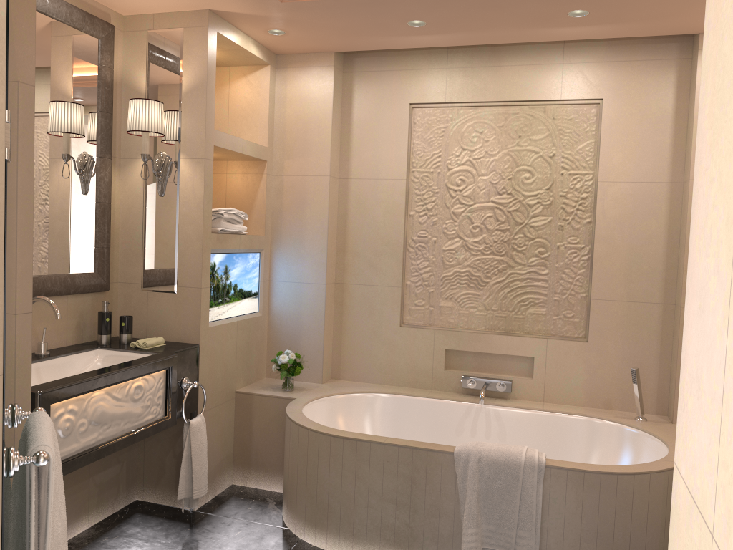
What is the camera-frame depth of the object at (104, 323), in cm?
306.0
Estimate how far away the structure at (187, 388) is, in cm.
305.0
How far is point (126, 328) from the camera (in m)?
3.076
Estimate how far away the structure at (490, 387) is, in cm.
354.7
